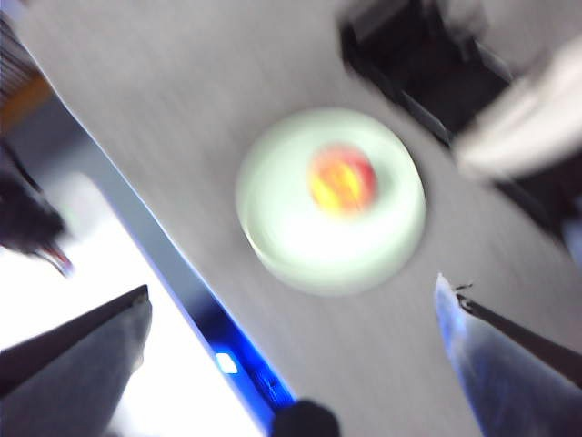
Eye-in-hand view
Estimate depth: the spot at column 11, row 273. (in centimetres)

50.3

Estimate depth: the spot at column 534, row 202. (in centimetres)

41.8

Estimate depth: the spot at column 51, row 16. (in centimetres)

60.6

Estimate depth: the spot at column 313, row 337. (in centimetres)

43.6

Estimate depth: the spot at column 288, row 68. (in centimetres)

52.3

